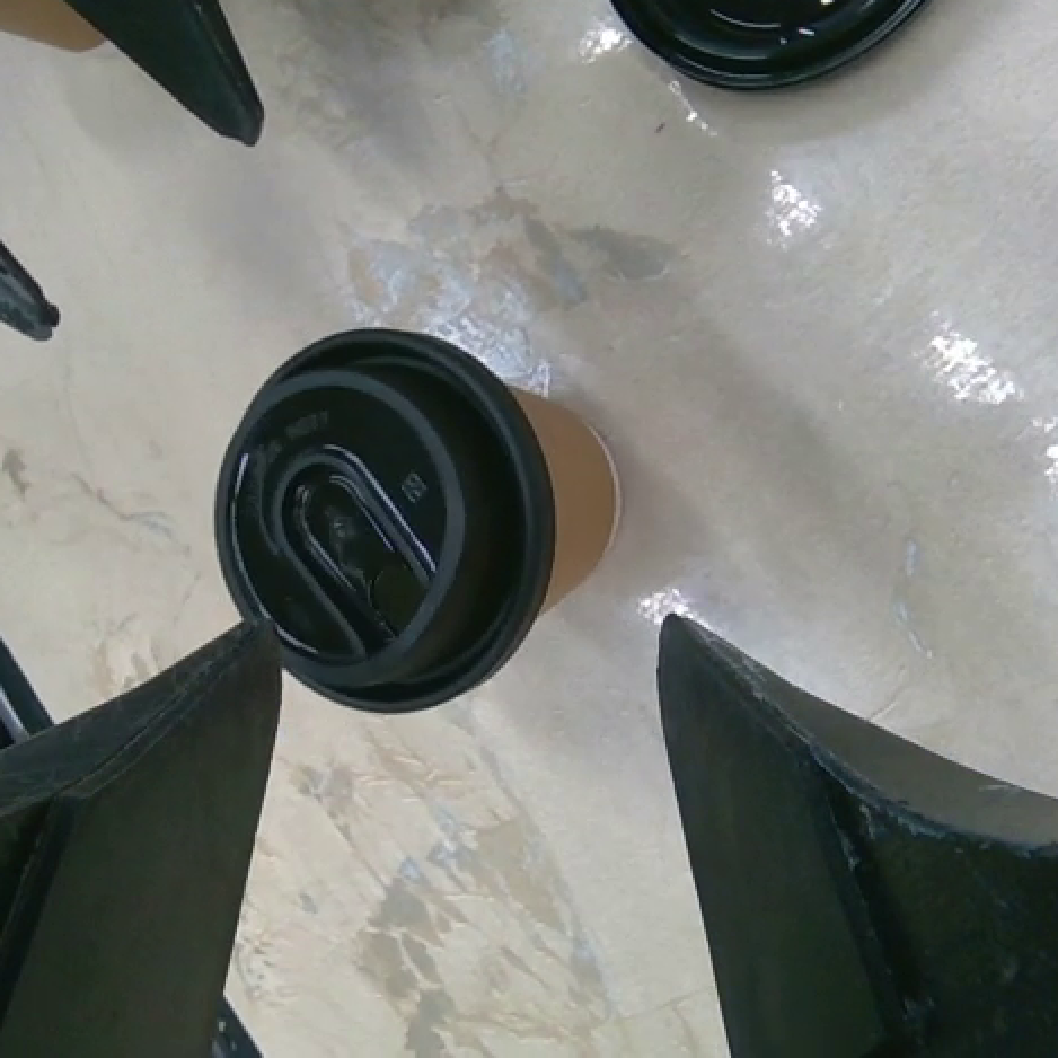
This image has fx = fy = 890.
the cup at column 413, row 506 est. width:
8.2 centimeters
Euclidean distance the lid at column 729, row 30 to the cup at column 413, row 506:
14.9 centimeters
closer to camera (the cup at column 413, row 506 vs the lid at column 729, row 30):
the cup
